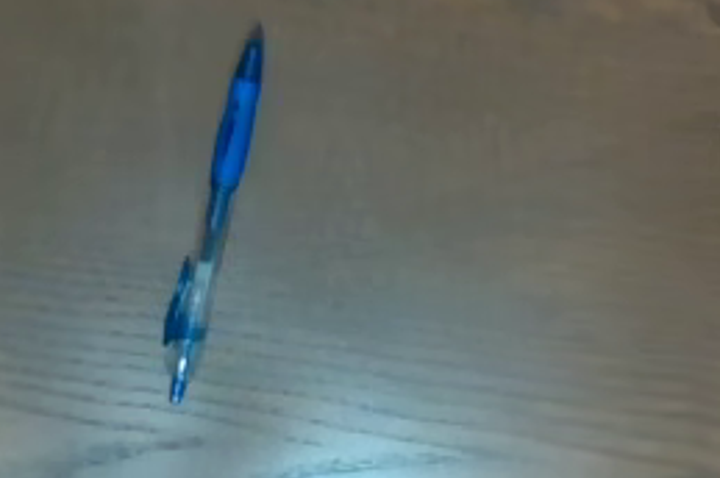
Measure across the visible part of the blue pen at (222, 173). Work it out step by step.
True size ≈ 14.7 cm
Endpoints: (169, 392), (258, 25)
Size in pixels = √((258 - 169)² + (392 - 25)²) = 378 px
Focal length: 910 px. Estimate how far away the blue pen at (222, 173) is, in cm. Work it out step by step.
Distance from the camera = focal length × true size / size in pixels = 910 × 14.7 / 378 = 35.4 cm
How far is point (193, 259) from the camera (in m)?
0.35
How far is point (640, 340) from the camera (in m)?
0.37
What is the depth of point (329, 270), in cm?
35.8
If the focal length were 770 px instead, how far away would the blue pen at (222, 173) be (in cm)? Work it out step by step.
Distance from the camera = focal length × true size / size in pixels = 770 × 14.7 / 378 = 29.9 cm
